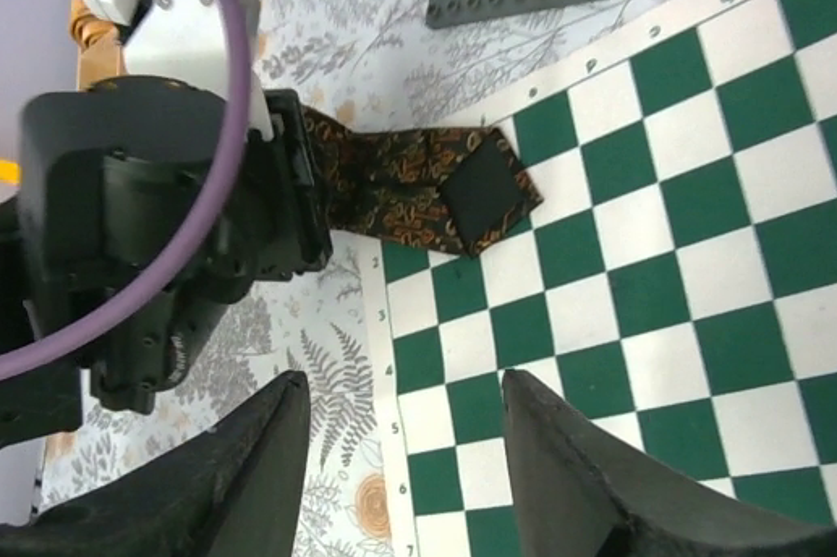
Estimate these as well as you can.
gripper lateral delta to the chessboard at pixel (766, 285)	Right: 6 in.
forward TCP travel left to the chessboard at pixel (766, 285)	5 in.
